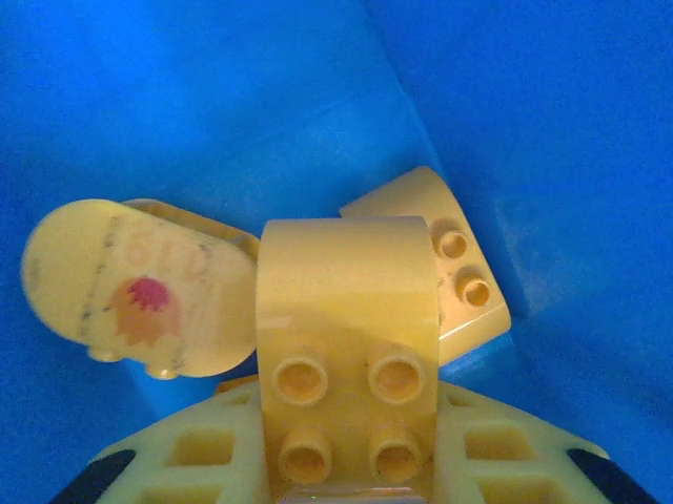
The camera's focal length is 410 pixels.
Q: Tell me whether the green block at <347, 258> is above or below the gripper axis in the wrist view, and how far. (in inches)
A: There isn't a green block in this view.
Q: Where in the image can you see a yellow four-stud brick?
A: <348, 315>
